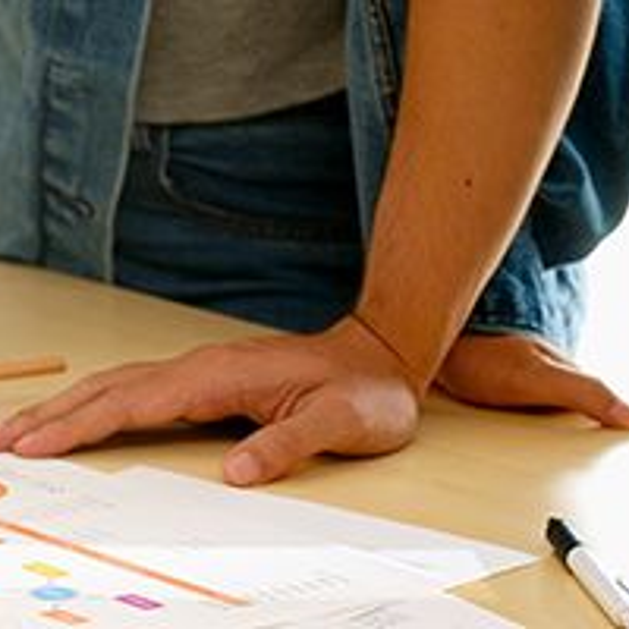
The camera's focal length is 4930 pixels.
dist the point at [416, 347] to the white paper at pixel [338, 526]?
(A) 12 cm
(B) 20 cm
B
How much distance lies between the point at [268, 1] and the point at [165, 187], point to point?
(A) 13 cm
(B) 9 cm
A
Tell me how far into the scene the white paper at pixel [338, 526] sits, measured from the camera.
(A) 901 cm
(B) 426 cm
(C) 201 cm
(D) 1905 cm
C
What depth does the camera see the point at [165, 187] at?
(A) 57 cm
(B) 117 cm
(C) 242 cm
(D) 28 cm
C
How far is the point at [268, 1] from me, looking through this camera?
(A) 234 cm
(B) 109 cm
A
Camera distance of the point at [416, 347]?
(A) 220 cm
(B) 123 cm
A
Camera-to-point at [281, 416] range?
(A) 214 cm
(B) 361 cm
(C) 608 cm
A
